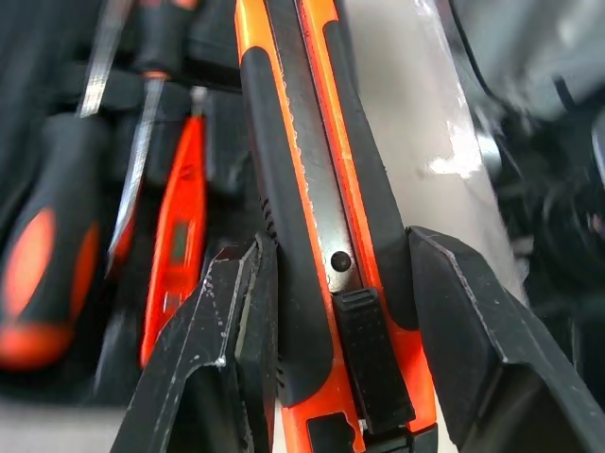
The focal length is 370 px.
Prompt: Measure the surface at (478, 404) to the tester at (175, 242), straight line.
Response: Around 11.5 centimeters

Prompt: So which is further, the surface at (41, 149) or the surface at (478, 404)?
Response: The surface at (41, 149)

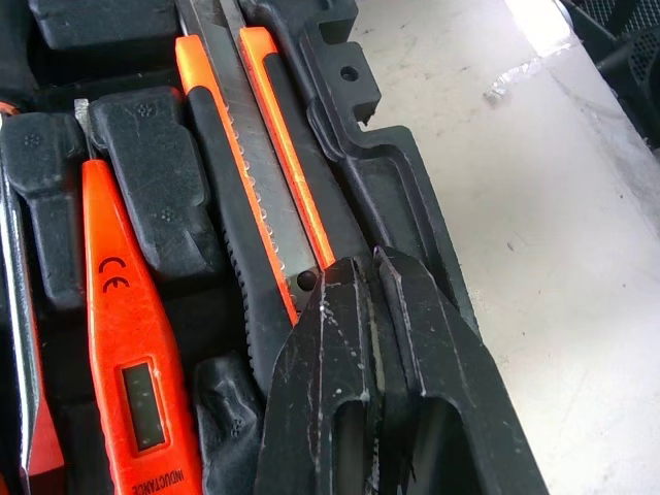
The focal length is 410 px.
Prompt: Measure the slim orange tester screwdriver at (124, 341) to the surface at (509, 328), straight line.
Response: Around 10.1 centimeters

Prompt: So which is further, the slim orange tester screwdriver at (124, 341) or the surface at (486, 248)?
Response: The surface at (486, 248)

